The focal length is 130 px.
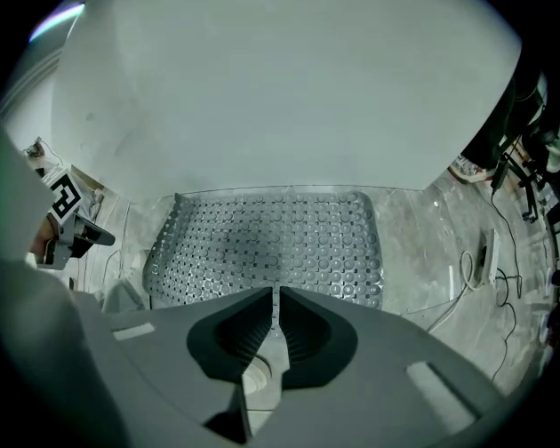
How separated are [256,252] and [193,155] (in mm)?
291

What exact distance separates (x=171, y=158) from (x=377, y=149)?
0.50m

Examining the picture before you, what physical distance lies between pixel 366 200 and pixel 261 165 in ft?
0.88

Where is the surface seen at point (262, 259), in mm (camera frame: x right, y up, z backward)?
(-41, -84, -315)

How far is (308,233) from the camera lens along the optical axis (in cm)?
31.7

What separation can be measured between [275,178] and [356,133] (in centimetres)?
22.3

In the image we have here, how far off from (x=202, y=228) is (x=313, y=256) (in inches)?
12.91

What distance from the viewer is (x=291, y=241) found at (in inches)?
12.53

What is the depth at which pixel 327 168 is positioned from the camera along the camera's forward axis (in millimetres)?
300

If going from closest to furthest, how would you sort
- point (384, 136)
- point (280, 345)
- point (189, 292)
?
point (384, 136) → point (280, 345) → point (189, 292)

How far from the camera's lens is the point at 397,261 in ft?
0.86

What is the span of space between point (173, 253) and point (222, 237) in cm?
19.6

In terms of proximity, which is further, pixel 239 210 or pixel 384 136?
pixel 239 210

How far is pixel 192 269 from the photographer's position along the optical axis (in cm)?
33.6

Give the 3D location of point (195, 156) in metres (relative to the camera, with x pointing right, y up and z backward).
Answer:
(-0.215, 0.169, -0.286)

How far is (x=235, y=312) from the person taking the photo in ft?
0.22

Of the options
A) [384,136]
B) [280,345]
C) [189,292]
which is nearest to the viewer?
[384,136]

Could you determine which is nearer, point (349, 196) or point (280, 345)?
point (280, 345)

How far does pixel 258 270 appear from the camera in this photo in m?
0.31

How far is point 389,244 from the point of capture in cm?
27.7

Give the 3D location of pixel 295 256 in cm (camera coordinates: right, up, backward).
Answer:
(3.6, -7.5, -30.5)

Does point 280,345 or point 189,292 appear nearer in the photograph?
point 280,345

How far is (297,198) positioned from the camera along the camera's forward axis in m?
0.35
